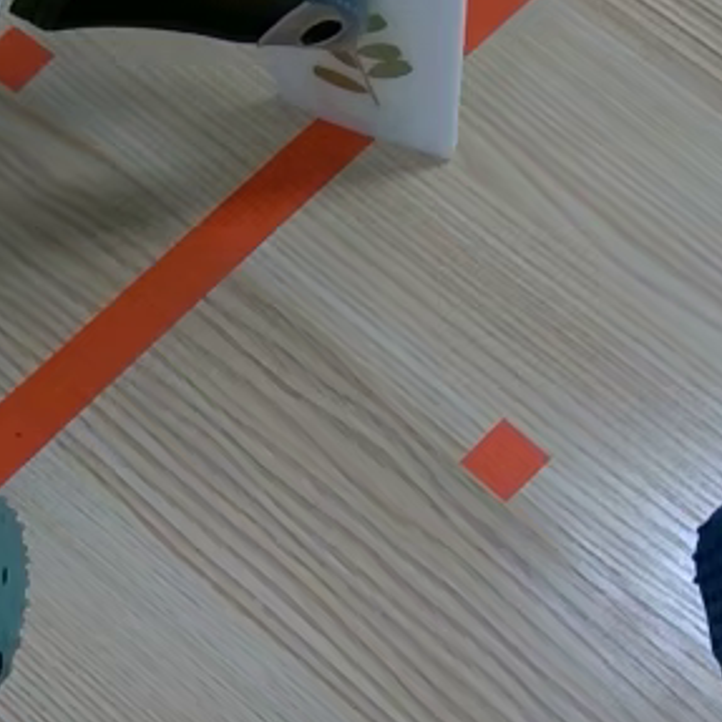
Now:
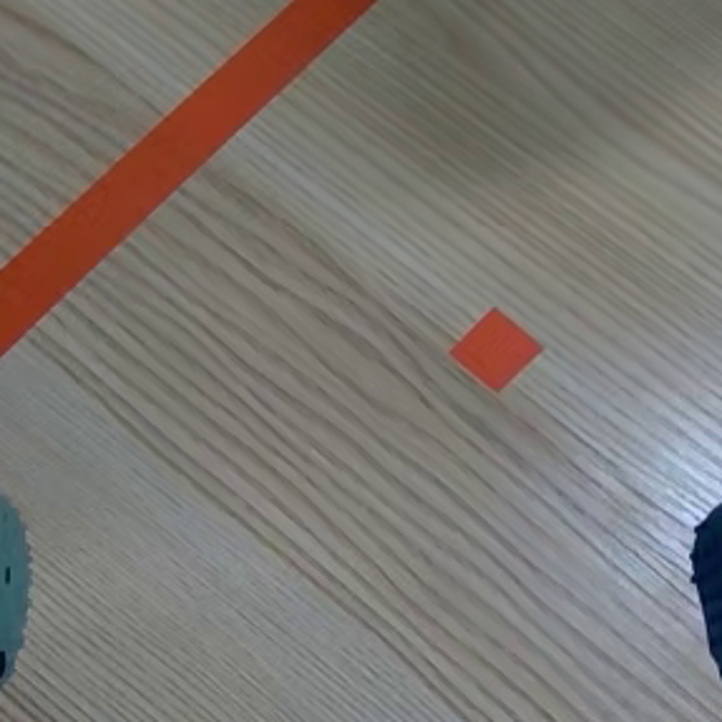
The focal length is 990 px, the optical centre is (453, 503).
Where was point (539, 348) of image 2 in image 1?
[546, 459]
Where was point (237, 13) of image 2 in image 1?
[263, 130]
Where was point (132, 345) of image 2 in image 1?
[157, 450]
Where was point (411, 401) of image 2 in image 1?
[424, 509]
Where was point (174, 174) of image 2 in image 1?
[200, 284]
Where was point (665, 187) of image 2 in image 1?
[667, 305]
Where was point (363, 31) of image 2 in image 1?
[382, 149]
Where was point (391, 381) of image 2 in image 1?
[405, 489]
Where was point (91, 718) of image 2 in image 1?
out of view
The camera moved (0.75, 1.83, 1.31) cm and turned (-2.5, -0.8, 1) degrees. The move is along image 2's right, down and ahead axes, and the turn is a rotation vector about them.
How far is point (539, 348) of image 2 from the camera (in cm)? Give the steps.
Same point in image 1: (546, 459)
Lens distortion: small
Corrected for the turn = (546, 459) rotated by (2.5, 0.8, -1) degrees = (559, 414)
Parallax in y = 414 - 348 = 66 px
Pixels from centre = 414 - 503 = -89 px
Depth = (focal length * move down - pixels from centre * move ahead) / parallax = (990 * 1.83 - (-89) * 1.31) / 66 = (1811.7 - (-116.59)) / 66 = 1928.29 / 66 = 29.2 cm
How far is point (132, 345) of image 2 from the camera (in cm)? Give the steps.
Same point in image 1: (157, 450)
Lens distortion: small
Corrected for the turn = (157, 450) rotated by (2.5, 0.8, -1) degrees = (170, 412)
Parallax in y = 412 - 345 = 67 px
Pixels from centre = 412 - 503 = -91 px
Depth = (focal length * move down - pixels from centre * move ahead) / parallax = (990 * 1.83 - (-91) * 1.31) / 67 = (1811.7 - (-119.21)) / 67 = 1930.91 / 67 = 28.8 cm
